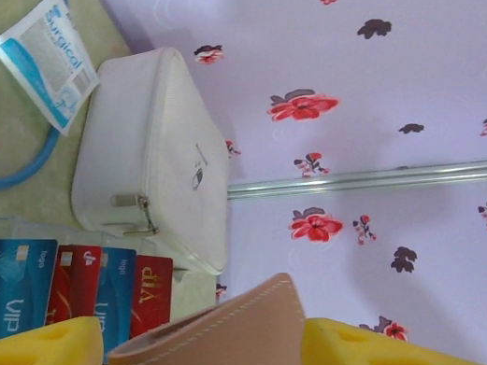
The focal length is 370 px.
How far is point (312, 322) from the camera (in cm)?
8.6
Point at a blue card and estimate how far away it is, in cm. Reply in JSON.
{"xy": [20, 270], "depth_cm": 26.3}
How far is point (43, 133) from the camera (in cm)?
33.9
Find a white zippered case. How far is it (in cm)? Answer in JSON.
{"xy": [152, 170], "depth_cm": 34.5}
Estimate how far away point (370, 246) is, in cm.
79.9
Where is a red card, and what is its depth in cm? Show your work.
Position in the image: (152, 290)
Opposite edges: (133, 296), (170, 298)
Size in the image = sqrt((170 - 133)**2 + (298 - 296)**2) = 37 px
Physical size ~ 3.0 cm
Distance from the camera = focal length * physical size / size in the image = 370 * 3.0 / 37 = 30.0 cm
